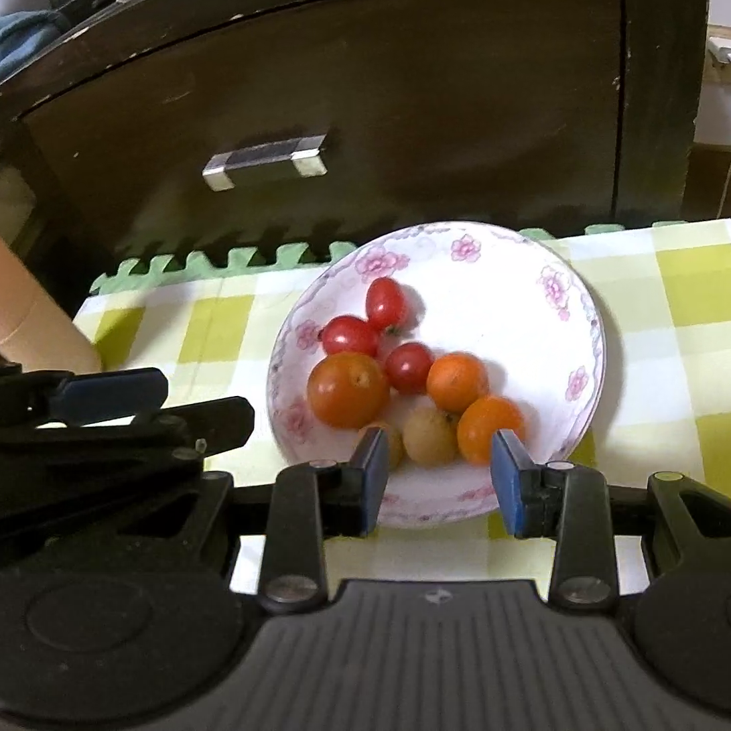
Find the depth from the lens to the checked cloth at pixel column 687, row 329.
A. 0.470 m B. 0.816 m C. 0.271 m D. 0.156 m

C

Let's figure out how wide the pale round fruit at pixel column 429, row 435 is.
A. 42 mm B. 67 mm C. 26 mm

C

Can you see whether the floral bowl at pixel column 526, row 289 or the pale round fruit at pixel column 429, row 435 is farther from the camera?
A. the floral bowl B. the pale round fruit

A

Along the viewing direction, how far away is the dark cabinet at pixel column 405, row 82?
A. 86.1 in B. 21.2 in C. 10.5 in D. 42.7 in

C

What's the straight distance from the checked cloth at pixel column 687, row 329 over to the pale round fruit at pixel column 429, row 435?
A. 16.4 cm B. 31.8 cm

A

